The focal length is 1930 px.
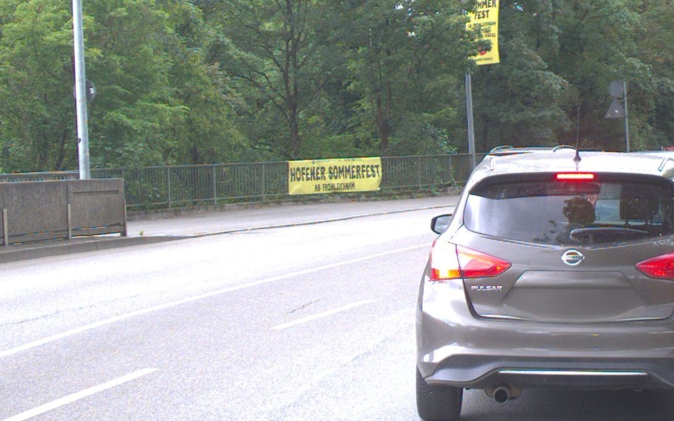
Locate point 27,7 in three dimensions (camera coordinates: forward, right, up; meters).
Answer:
(44.48, -7.12, 4.65)

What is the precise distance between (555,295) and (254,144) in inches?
1926

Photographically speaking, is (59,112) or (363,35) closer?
(59,112)

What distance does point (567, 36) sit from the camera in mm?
67769

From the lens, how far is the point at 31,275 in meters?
23.4

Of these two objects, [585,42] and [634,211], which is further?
[585,42]

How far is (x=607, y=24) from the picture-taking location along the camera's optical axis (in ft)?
232

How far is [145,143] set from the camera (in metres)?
44.3

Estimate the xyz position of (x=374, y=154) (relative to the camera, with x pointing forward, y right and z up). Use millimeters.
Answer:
(56786, 1106, 1634)

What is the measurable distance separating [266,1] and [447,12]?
538 centimetres

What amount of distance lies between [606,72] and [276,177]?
2094cm

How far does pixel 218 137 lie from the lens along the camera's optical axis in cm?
5084

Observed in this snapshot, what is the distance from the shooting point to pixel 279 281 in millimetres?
21929

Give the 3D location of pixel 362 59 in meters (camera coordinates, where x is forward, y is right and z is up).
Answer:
(55.95, 0.76, 4.35)

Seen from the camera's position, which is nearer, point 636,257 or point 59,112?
point 636,257

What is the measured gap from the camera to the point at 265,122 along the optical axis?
189 feet

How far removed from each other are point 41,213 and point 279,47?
1138 inches

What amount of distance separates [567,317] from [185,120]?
34796mm

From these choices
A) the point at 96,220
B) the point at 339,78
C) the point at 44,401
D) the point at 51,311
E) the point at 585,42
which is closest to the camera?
the point at 44,401

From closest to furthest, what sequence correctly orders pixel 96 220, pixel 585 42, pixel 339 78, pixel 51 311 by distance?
pixel 51 311 < pixel 96 220 < pixel 339 78 < pixel 585 42

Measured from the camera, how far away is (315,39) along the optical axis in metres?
56.9

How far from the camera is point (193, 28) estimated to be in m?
54.1

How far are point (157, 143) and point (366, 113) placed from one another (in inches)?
960
